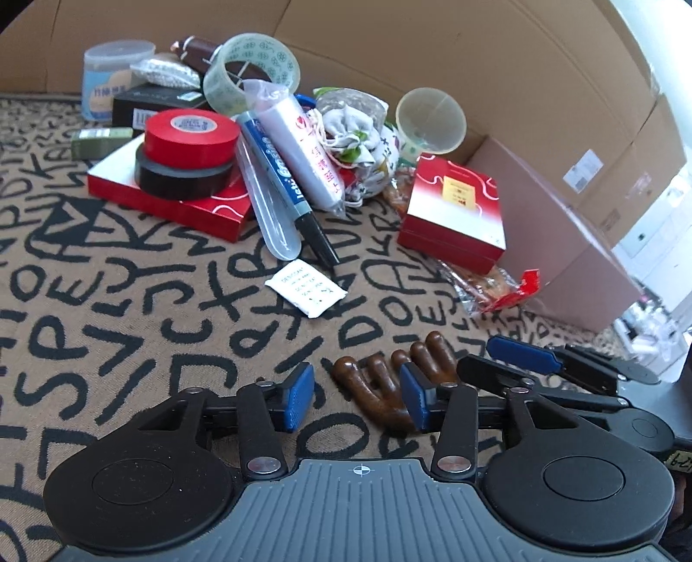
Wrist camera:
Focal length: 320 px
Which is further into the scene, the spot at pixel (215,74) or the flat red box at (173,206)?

The spot at pixel (215,74).

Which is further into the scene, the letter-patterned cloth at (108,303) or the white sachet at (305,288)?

The white sachet.

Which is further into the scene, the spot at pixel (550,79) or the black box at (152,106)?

The spot at pixel (550,79).

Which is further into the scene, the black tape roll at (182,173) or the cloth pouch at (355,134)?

The cloth pouch.

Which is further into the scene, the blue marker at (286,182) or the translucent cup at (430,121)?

The translucent cup.

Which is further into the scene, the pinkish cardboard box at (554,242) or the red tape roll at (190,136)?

The pinkish cardboard box.

